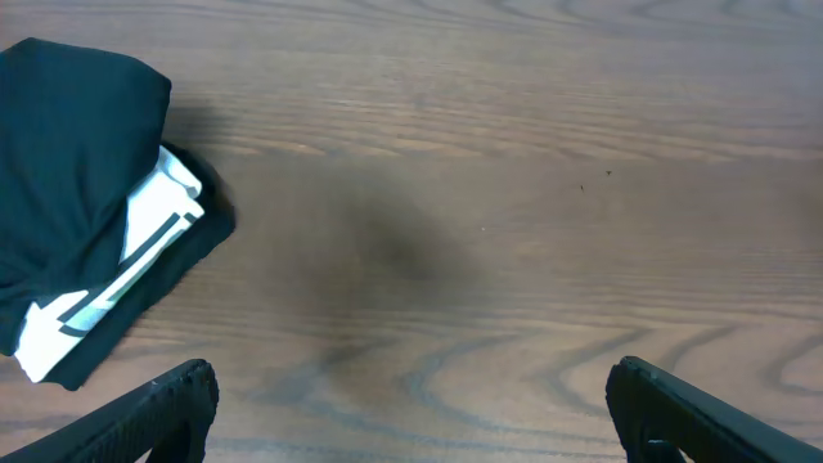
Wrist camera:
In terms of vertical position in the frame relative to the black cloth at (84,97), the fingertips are further down.
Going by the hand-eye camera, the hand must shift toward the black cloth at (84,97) up.
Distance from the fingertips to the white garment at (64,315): 28.0 cm.
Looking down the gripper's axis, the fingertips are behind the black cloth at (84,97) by 20.2 cm.
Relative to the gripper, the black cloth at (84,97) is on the left.
